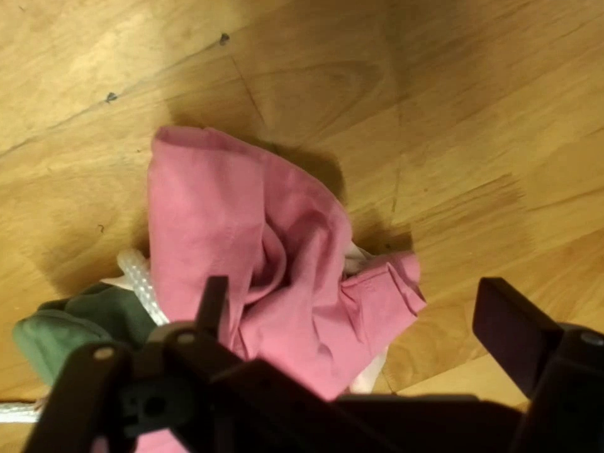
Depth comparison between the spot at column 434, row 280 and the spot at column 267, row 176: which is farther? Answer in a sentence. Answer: For the spot at column 434, row 280 versus the spot at column 267, row 176, the deeper object is the spot at column 434, row 280.
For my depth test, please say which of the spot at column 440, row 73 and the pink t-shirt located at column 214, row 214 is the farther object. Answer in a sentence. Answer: Between the spot at column 440, row 73 and the pink t-shirt located at column 214, row 214, the more distant from the lens is the spot at column 440, row 73.
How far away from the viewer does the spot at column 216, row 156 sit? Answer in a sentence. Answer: Relative to the camera, the spot at column 216, row 156 sits at a depth of 0.22 metres.
